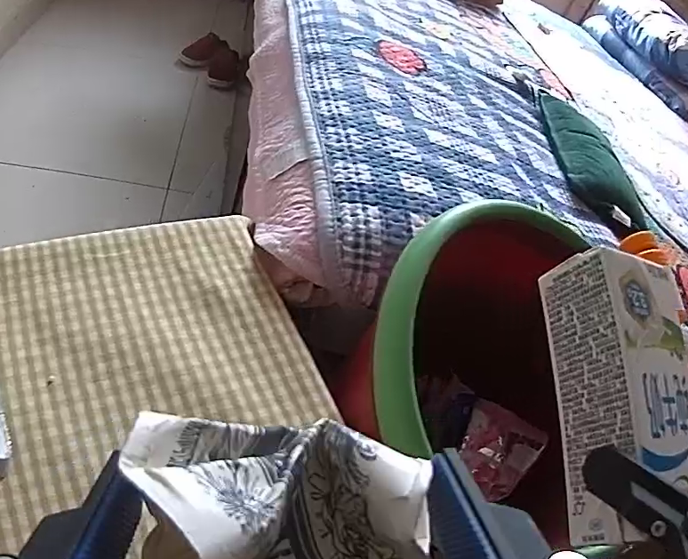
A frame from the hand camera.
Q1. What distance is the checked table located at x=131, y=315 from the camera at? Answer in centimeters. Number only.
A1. 35.4

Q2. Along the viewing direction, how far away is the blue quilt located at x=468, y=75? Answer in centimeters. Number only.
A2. 81.1

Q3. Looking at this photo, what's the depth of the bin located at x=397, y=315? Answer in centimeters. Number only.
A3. 29.3

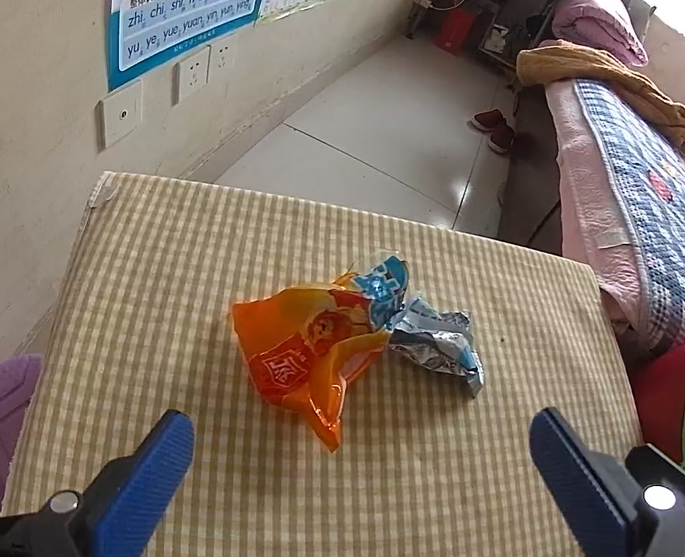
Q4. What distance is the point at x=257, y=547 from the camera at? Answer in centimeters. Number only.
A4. 20.7

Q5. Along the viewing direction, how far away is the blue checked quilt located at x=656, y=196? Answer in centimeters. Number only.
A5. 61.1

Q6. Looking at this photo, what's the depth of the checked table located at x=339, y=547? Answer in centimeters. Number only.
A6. 21.9

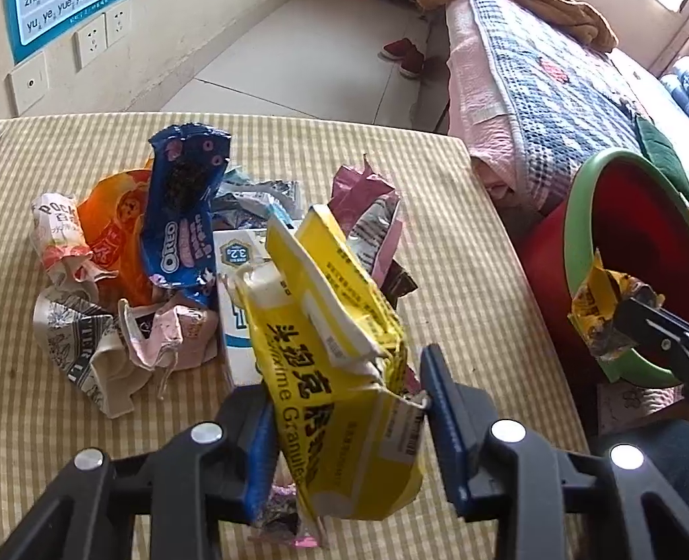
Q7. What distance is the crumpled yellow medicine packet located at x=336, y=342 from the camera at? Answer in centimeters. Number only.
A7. 9.7

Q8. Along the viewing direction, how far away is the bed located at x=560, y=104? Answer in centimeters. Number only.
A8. 56.9

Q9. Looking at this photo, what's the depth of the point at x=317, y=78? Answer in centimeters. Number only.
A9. 125.8

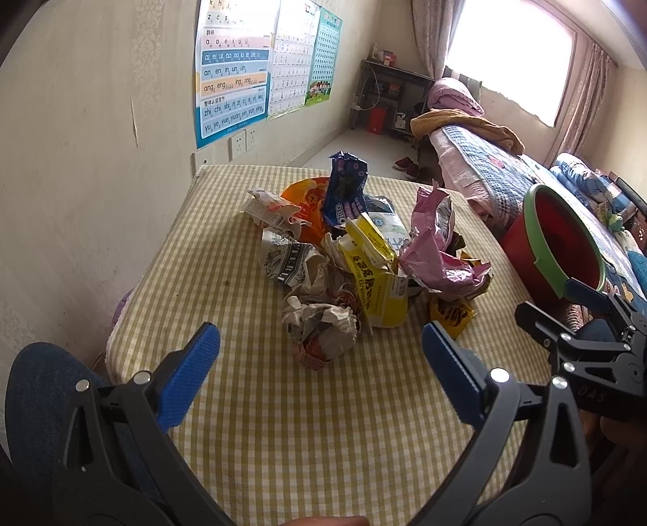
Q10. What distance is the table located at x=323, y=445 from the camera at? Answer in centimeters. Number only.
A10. 14.9

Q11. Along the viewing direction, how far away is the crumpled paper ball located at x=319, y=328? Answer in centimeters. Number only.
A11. 17.0

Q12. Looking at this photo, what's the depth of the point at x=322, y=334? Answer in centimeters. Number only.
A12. 17.0

